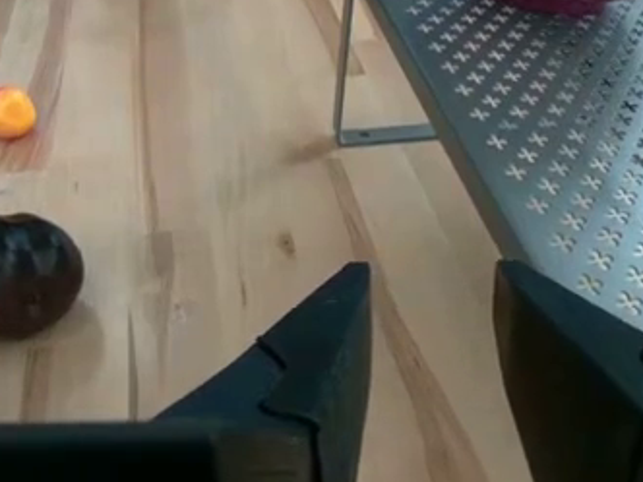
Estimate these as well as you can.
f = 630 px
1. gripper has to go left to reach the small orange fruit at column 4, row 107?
Yes.
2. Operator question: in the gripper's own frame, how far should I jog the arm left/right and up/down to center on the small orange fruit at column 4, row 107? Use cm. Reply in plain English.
The alignment correction needed for the small orange fruit at column 4, row 107 in the gripper frame is 24.6 cm to the left and 3.1 cm down.
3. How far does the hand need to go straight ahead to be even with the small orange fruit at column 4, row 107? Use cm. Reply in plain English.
In the gripper's forward direction, the gap from the tips to the small orange fruit at column 4, row 107 measures 28.3 cm.
